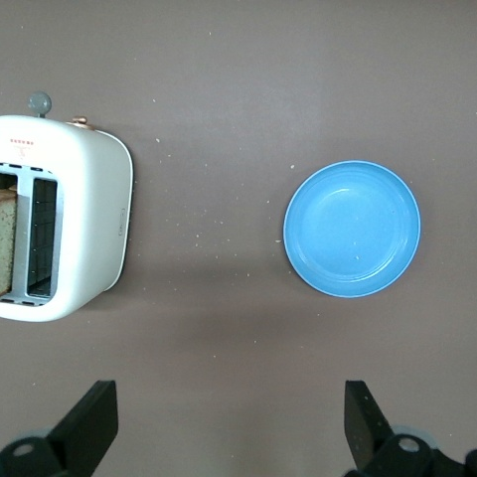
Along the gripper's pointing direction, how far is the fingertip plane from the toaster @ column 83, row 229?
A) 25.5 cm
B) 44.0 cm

A

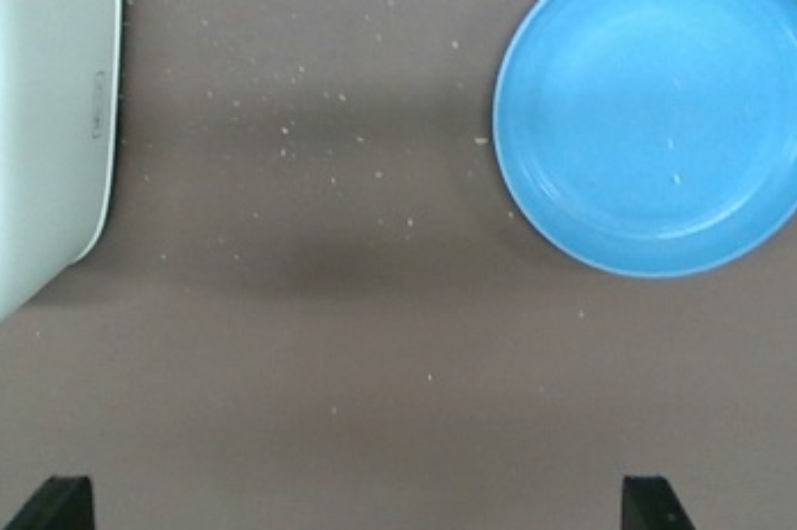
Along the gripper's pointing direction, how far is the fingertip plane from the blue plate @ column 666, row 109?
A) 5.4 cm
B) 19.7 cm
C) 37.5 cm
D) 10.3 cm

C

